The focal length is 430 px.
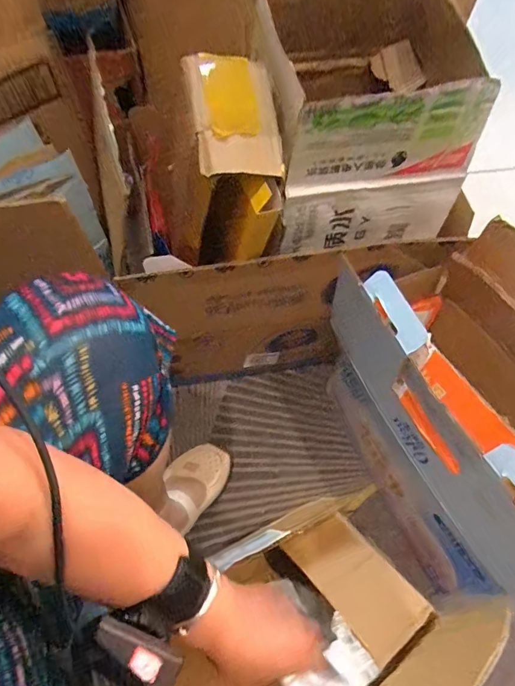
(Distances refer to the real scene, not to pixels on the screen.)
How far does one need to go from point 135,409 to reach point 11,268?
0.754 feet

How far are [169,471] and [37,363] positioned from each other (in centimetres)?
37.1

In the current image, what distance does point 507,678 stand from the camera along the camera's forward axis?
20.46 inches

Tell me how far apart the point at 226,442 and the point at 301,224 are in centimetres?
37.0

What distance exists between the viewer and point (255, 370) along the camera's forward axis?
763 mm

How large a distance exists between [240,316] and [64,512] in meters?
0.38

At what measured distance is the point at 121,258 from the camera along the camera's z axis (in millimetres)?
656

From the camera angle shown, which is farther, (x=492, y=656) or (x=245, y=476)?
(x=245, y=476)

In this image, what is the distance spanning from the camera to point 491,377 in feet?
1.99

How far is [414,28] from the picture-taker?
1.852 feet

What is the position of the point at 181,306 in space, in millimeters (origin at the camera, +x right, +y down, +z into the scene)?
(-96, -39, 555)

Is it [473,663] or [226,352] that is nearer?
[473,663]

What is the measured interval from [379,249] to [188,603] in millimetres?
433

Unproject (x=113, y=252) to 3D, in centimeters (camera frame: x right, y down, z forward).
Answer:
(-20.4, -12.1, 63.4)

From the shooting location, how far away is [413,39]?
22.56 inches

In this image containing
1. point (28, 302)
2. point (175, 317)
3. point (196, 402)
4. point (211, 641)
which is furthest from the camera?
point (196, 402)

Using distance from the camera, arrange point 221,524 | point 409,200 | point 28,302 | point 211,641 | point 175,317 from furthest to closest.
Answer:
point 221,524 → point 175,317 → point 409,200 → point 28,302 → point 211,641

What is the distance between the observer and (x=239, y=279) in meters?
0.53

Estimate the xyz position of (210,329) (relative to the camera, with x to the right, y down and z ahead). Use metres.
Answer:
(-0.066, -0.013, 0.604)

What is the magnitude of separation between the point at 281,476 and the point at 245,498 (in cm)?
7.1

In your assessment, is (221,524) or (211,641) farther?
(221,524)

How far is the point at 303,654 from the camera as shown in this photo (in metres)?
0.32

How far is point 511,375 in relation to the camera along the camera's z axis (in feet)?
1.95
